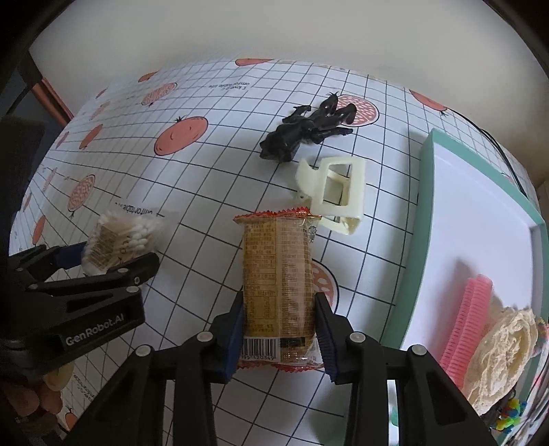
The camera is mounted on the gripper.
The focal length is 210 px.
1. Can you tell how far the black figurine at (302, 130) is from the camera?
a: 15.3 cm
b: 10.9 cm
a
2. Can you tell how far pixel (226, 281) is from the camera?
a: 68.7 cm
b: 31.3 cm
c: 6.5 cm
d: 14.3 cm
d
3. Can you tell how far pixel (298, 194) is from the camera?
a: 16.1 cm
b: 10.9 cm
a
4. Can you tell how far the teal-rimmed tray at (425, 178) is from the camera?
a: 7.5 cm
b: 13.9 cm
b
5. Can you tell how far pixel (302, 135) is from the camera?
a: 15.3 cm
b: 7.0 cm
a
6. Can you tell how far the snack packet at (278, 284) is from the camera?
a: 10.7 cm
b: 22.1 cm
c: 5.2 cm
a
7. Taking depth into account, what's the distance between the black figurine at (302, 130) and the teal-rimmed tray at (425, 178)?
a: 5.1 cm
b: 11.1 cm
b
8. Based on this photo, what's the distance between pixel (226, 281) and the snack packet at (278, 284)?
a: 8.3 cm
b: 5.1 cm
b
